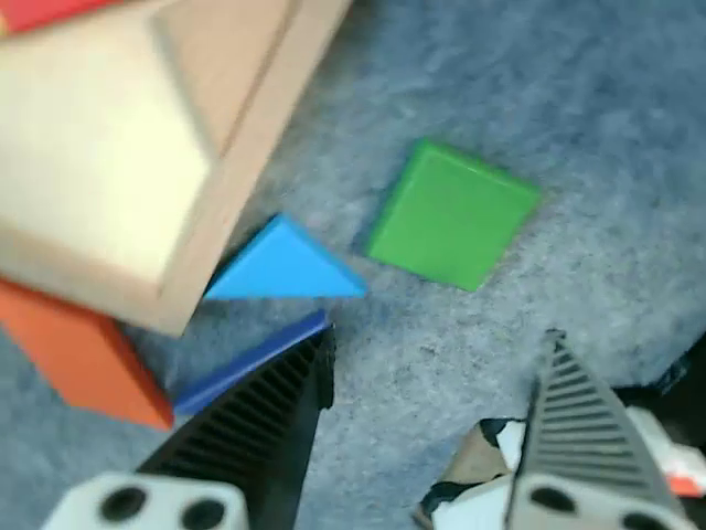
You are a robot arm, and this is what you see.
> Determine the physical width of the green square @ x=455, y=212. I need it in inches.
1.4
